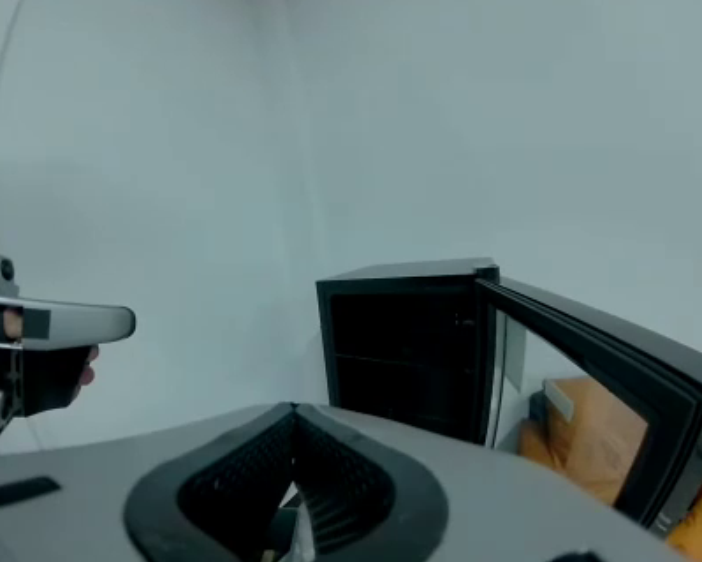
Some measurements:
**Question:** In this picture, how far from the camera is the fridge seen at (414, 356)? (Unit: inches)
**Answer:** 22.9 in

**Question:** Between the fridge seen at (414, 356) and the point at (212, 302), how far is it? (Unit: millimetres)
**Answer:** 586 mm

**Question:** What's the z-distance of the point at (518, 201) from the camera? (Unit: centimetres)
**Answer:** 70.3 cm

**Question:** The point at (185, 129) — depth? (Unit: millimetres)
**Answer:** 641 mm

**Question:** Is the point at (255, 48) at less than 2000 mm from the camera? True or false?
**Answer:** True

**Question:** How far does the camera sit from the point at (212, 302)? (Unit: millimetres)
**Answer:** 727 mm

